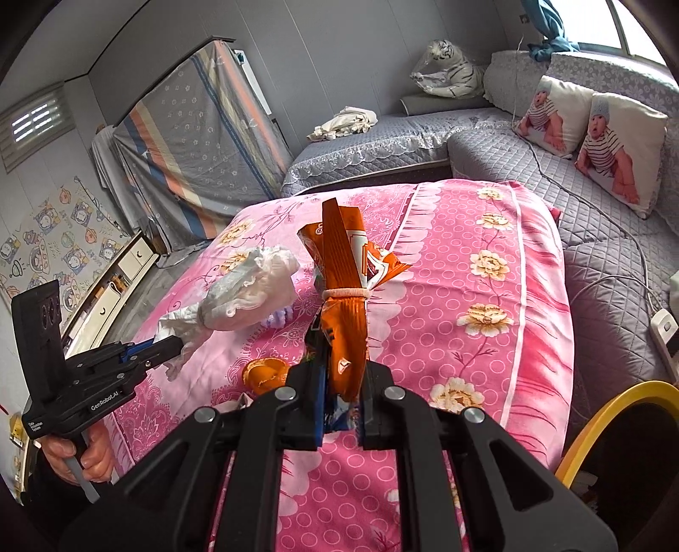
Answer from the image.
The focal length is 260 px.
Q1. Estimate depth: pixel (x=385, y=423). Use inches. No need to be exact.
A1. 3 in

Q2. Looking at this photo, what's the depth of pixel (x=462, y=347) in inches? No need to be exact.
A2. 9 in

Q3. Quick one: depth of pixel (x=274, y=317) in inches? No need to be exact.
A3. 12 in

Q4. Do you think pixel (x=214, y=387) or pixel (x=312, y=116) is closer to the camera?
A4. Pixel (x=214, y=387)

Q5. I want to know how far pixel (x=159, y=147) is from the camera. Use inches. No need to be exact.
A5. 69 in

